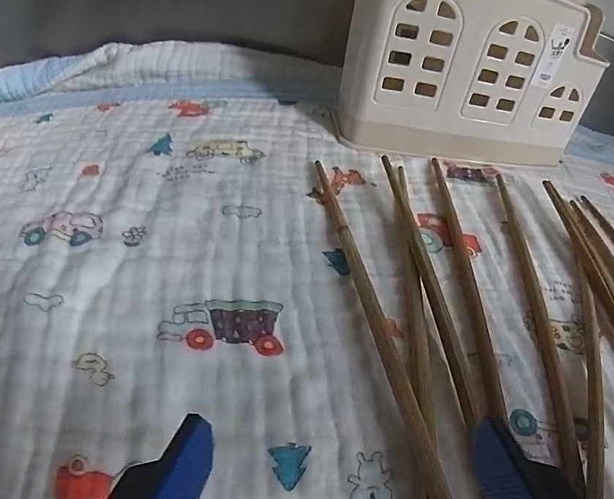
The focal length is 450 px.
(1) Where along the depth axis is the spot at pixel (576, 18), counting from the camera?
Solution: roughly 23.6 cm
(2) How far does the spot at pixel (45, 121) lie from the point of view of this shot?
Solution: roughly 31.0 cm
(3) Please tell me the depth of the spot at pixel (408, 68) as seen from the camera.
Solution: roughly 27.1 cm
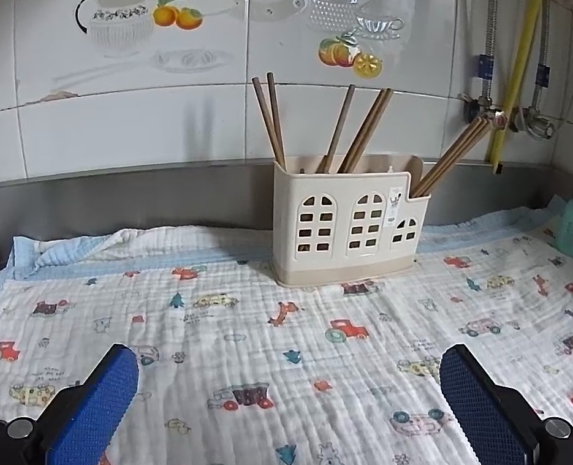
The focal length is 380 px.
(4) Where along the depth axis is the spot at pixel (214, 0), counting from the camera?
Solution: roughly 41.9 cm
(5) How far does the spot at pixel (466, 137) lie from the point of view of this shot?
Solution: roughly 36.7 cm
(6) Please tell me the depth of the spot at pixel (173, 241) as seen from the camera.
Solution: roughly 49.2 cm
